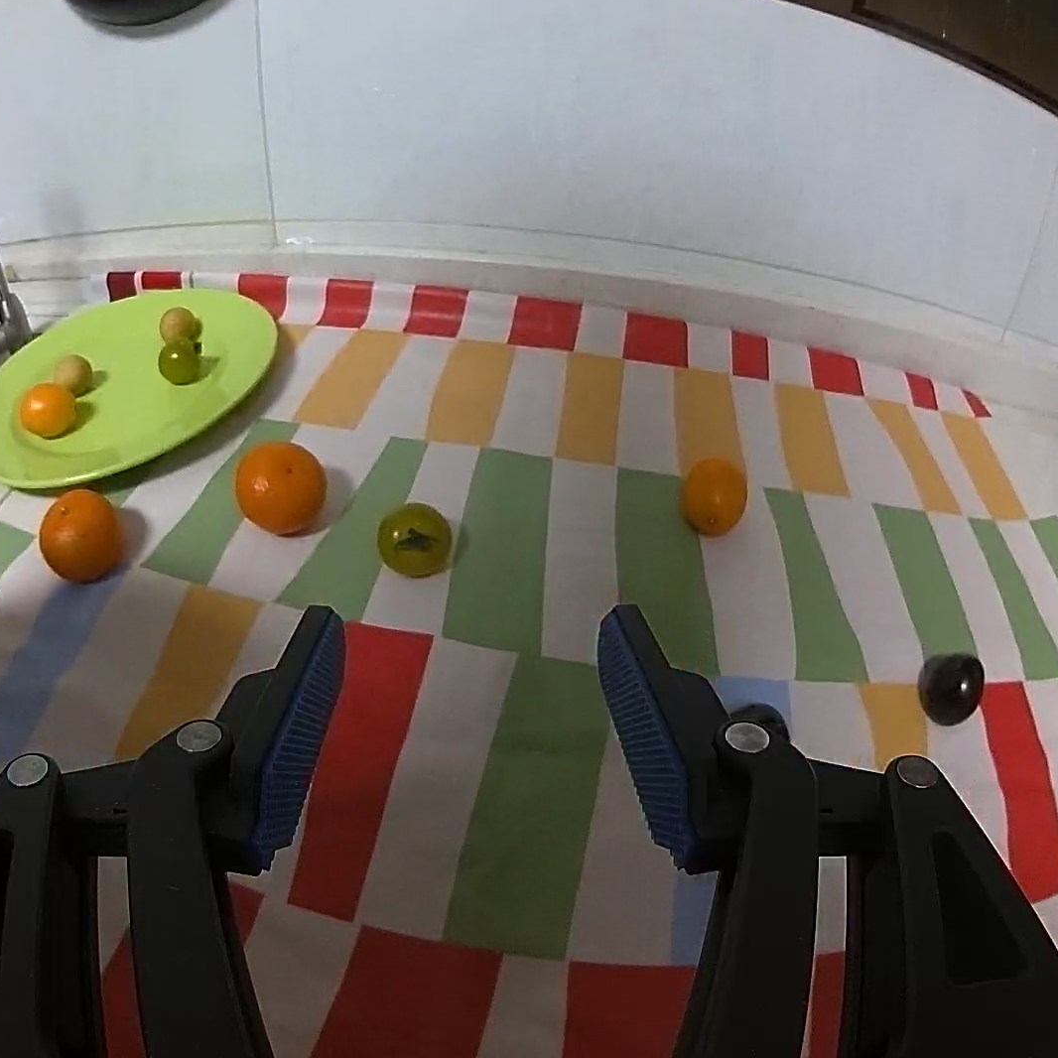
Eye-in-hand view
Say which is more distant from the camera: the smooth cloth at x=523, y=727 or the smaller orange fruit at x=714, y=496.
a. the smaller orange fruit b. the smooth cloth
a
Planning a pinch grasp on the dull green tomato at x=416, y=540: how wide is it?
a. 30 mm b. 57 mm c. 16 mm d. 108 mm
a
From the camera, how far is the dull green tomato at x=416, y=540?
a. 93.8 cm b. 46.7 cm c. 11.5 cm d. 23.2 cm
d
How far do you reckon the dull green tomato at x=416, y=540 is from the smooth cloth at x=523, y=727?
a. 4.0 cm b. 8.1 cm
b
